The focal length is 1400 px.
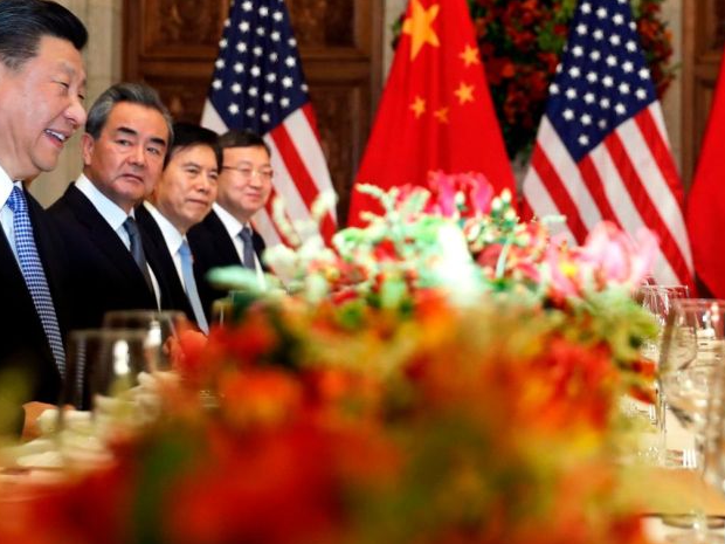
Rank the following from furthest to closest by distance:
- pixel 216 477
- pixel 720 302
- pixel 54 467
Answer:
pixel 720 302 > pixel 54 467 > pixel 216 477

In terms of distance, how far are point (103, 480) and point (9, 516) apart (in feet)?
0.16

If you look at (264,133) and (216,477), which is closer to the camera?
(216,477)

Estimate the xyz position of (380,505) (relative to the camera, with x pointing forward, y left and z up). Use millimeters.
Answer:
(576, -8, -95)

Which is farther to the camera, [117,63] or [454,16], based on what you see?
[117,63]

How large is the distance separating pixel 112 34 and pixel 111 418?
26.0 feet

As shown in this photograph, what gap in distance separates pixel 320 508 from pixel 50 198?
8.16 m

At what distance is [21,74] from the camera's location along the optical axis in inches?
136

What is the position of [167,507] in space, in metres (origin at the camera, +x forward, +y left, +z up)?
(0.60, 0.08, -0.10)

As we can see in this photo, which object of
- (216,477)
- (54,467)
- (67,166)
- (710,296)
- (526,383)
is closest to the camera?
(216,477)

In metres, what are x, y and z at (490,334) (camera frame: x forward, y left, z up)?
(0.77, -0.07, -0.03)

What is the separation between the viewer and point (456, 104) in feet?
23.4

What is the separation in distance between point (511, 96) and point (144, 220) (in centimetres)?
272

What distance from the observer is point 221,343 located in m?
1.15

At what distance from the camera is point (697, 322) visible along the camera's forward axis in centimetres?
230

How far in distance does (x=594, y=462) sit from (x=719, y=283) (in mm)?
6515

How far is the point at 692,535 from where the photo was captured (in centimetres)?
167

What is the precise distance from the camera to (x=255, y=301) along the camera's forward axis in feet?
6.57

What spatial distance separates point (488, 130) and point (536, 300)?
5327mm

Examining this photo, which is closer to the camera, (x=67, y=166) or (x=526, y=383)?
(x=526, y=383)

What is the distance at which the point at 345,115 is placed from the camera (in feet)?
28.7

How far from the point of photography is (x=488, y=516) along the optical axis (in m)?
0.64

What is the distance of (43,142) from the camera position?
3.42m
